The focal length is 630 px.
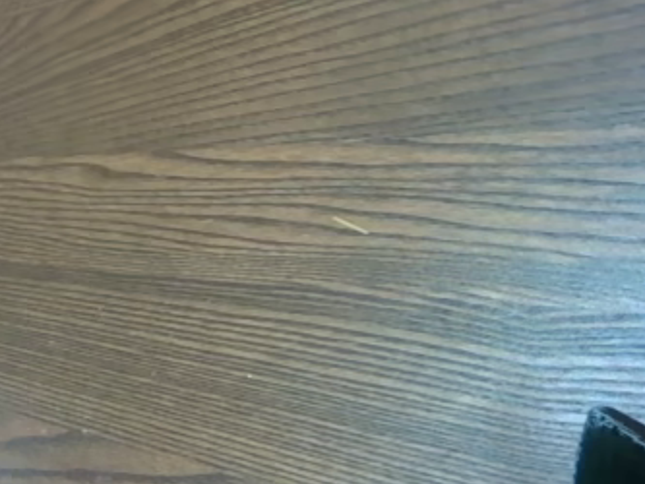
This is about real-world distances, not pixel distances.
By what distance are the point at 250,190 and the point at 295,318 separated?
74mm

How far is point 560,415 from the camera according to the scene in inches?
9.65

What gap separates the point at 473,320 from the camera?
266 mm

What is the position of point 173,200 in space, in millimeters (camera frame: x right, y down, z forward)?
(-85, -24, 352)

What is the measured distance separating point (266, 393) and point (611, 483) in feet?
0.731

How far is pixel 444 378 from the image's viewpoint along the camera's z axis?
0.873 ft

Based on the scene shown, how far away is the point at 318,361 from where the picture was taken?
11.50 inches

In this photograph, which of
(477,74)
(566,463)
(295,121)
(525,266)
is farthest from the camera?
(295,121)

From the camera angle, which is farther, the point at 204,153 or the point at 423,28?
the point at 204,153

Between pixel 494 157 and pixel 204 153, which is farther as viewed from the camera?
pixel 204 153

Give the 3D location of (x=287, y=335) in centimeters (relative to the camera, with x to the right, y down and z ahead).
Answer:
(-1.7, 4.4, 30.1)

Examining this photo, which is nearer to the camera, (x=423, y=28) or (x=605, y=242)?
(x=605, y=242)

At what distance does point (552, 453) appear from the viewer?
24.3 centimetres

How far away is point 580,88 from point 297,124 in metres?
0.134

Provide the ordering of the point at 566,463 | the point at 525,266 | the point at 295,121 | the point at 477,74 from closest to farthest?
1. the point at 566,463
2. the point at 525,266
3. the point at 477,74
4. the point at 295,121

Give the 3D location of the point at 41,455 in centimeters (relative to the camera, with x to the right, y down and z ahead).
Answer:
(-16.1, 12.3, 35.3)

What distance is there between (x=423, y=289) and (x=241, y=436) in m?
0.111

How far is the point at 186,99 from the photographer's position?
36.4 cm

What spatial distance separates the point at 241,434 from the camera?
30.1 centimetres

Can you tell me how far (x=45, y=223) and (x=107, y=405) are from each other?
0.131 m

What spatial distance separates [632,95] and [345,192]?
12.7 cm

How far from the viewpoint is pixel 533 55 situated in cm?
27.9

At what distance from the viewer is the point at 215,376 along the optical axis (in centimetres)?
31.4
